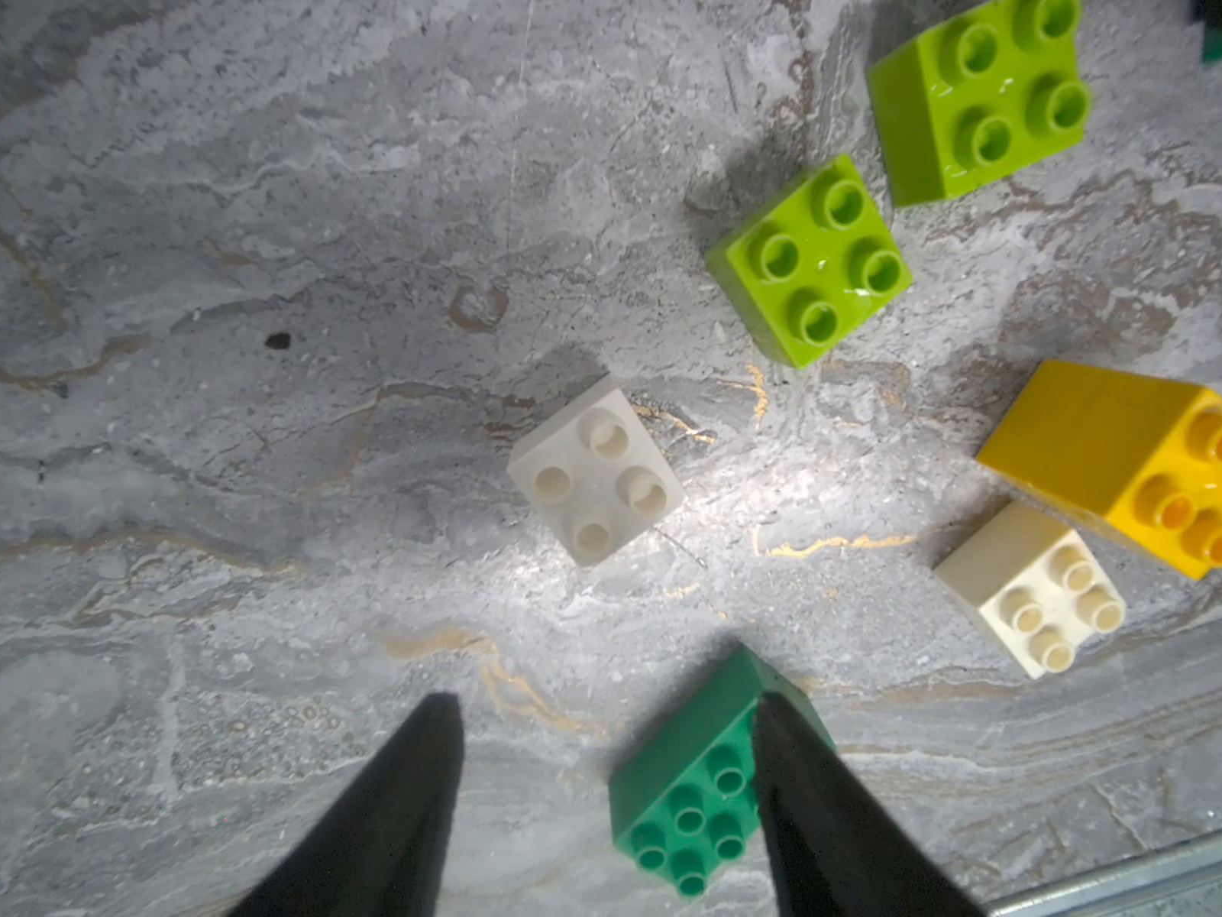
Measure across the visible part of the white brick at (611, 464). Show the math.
Physical size ≈ 3.1 cm
Edges: (542, 516), (649, 436)
Size in pixels = √((649 - 542)² + (516 - 436)²) = 134 px
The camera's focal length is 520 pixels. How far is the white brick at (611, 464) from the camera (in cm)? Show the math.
Distance = focal length × physical size / size in pixels = 520 × 3.1 / 134 = 12.0 cm
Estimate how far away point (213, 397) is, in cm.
12.9
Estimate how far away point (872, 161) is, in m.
0.13
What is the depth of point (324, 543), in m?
0.14
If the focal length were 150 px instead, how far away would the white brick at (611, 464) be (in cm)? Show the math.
Distance = focal length × physical size / size in pixels = 150 × 3.1 / 134 = 3.5 cm
